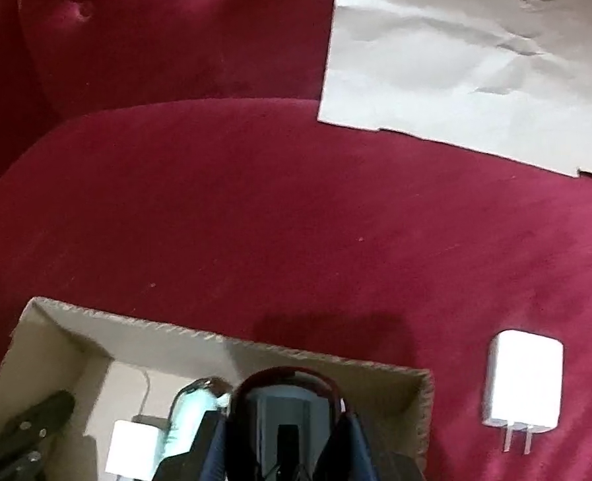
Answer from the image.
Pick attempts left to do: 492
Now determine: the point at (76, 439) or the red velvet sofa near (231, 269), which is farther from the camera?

red velvet sofa near (231, 269)

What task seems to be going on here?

It looks like small items are being put into or taken out of a box, though one photo can't show which.

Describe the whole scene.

An open cardboard box sits on a deep red, velvety seat, with a white block, a pale blue-green item and some dark objects in or over it. A white charger with two metal prongs lies to the right of the box. A creased sheet of white paper or card is at the top right.

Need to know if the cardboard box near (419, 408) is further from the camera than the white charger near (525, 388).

nope

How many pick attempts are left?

492 pick attempts

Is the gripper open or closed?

It isn't clear from this view whether the gripper is open or closed.

